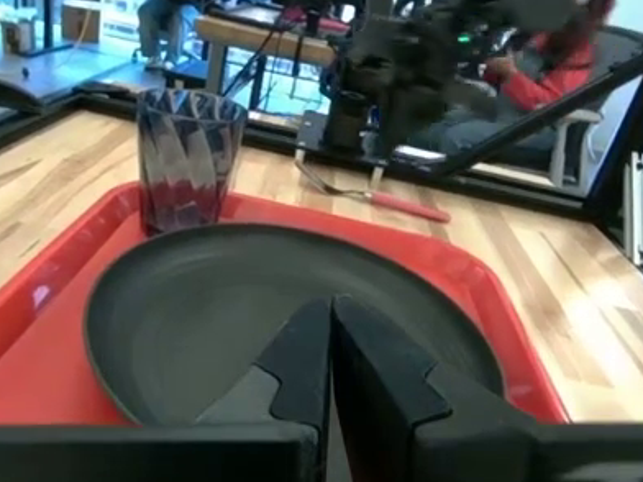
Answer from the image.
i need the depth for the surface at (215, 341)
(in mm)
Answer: Close to 334 millimetres.
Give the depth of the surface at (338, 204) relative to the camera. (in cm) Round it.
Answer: Estimated at 61 centimetres.
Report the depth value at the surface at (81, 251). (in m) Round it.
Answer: Somewhere near 0.39 metres.
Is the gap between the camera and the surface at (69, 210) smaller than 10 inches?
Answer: no
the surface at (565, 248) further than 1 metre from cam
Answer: no
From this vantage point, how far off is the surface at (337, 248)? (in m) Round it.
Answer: Looks like 0.43 metres.
